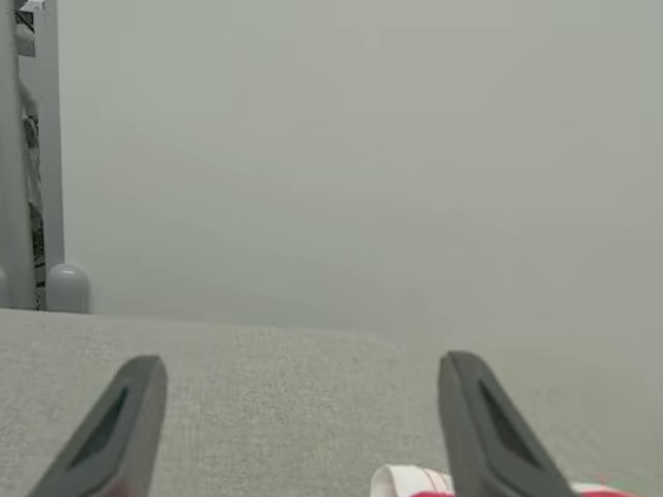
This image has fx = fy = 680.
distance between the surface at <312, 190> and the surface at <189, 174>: 11.4 cm
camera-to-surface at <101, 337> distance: 34.6 cm
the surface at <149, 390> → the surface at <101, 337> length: 27.0 cm
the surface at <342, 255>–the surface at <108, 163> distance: 23.7 cm
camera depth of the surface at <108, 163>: 60.7 cm
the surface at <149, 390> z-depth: 9.4 cm
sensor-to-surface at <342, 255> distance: 67.9 cm
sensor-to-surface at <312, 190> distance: 64.4 cm
